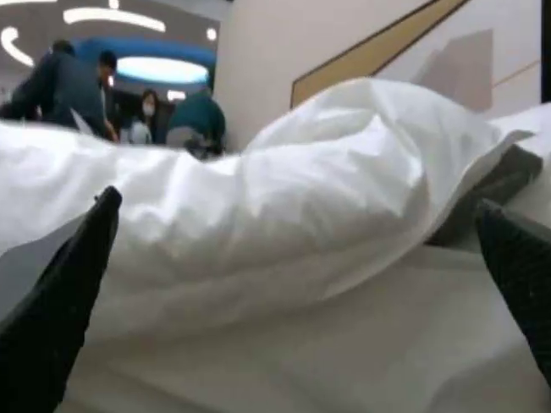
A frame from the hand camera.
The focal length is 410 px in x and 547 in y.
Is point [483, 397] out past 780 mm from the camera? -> No.
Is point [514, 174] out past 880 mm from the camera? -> No.
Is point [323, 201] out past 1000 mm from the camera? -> No.
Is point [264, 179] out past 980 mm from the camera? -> No.
